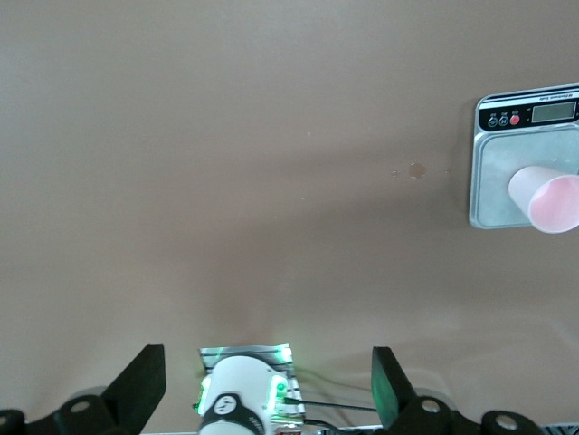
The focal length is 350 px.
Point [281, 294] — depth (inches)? 26.3 inches.
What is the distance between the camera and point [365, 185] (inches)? 22.3 inches.
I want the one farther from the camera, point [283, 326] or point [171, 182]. Point [283, 326].
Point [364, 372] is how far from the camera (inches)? 28.8 inches.
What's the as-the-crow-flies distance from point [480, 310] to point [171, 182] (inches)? 23.7 inches.
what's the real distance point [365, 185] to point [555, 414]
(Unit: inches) 25.8 inches.
